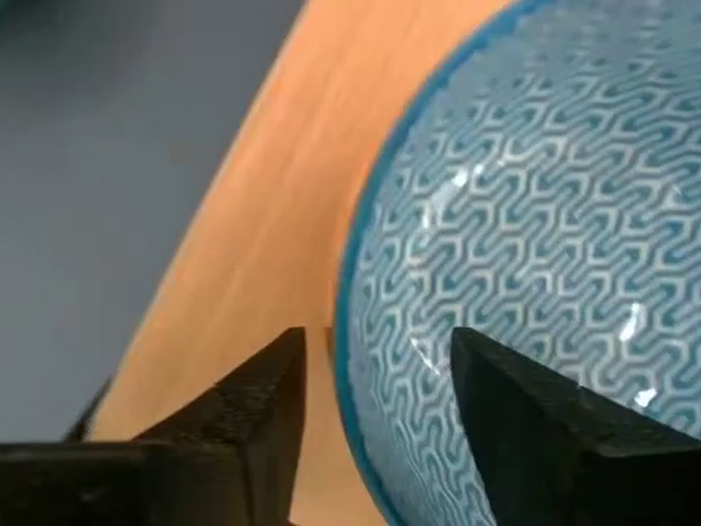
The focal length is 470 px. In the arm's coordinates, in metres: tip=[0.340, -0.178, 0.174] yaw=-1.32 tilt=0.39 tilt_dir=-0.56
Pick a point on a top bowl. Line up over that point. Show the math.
Top bowl: pixel (523, 216)
Spot straight below the gripper: (374, 346)
Gap right in the picture ~ 0.040 m
Gap up in the picture ~ 0.031 m
Picture right, in the arm's axes = (cos(yaw), sin(yaw)) = (cos(-1.32), sin(-1.32)) = (0.248, -0.969)
Picture up, in the arm's axes = (-sin(yaw), cos(yaw)) = (0.969, 0.248)
Move = gap right * picture right + gap up * picture up = 0.040 * (0.248, -0.969) + 0.031 * (0.969, 0.248) = (0.040, -0.031) m
Target = tip + move = (0.340, -0.178) + (0.040, -0.031) = (0.380, -0.209) m
Length of the move = sqrt(0.040**2 + (-0.031)**2) = 0.051 m
Lined up already (within 0.02 m)? 0.051 >= 0.02, so no
